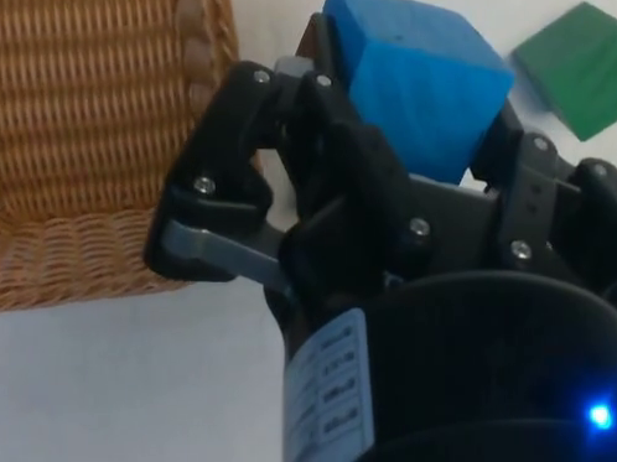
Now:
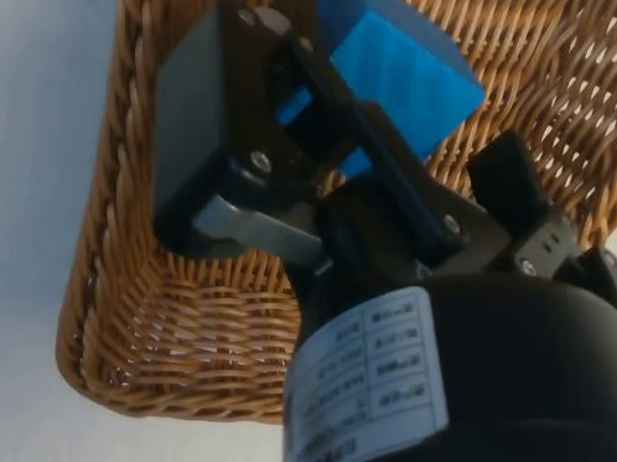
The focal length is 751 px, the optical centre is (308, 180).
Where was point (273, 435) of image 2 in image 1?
[181, 339]
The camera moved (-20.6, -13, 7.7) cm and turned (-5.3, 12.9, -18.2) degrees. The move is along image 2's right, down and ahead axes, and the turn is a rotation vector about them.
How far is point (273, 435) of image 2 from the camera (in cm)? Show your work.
In image 1: (181, 339)
Lens distortion: small
Corrected for the turn = (181, 339) rotated by (5.3, -12.9, 18.2) degrees = (-34, 199)
Parallax in x = -34 − 273 = -307 px
Pixels from centre = -34 − 308 = -342 px
Depth = (focal length × move right − pixels from centre × move ahead) / parallax = (751 × (-20.6) − (-342) × 7.7) / (-307) = (-15470.6 − (-2633.4)) / (-307) = -12837.2 / (-307) = 41.8 cm
